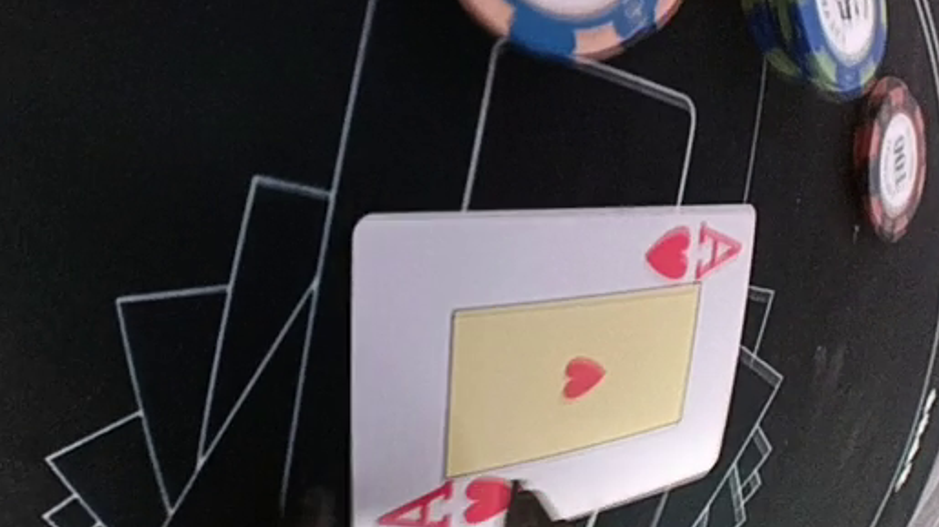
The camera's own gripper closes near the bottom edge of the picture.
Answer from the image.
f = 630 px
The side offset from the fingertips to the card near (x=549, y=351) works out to 2.3 cm to the right.
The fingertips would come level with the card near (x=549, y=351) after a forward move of 2.2 cm.
